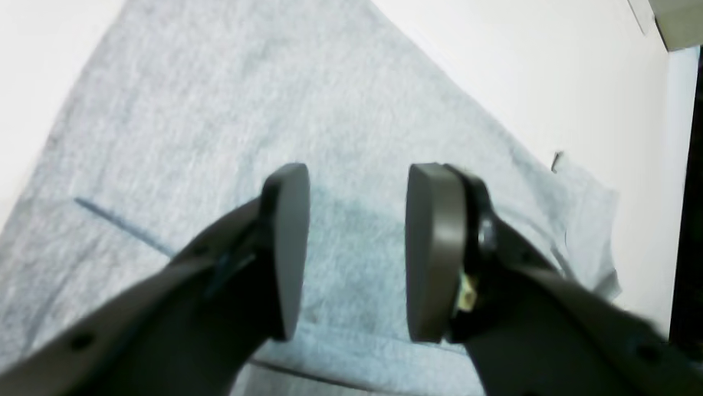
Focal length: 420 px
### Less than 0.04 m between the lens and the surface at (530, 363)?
No

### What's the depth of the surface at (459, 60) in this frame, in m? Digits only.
0.338

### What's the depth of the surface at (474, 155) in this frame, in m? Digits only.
0.351

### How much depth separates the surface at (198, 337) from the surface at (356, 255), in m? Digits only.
0.201

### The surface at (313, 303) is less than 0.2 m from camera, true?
No

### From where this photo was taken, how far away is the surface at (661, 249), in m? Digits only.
0.631

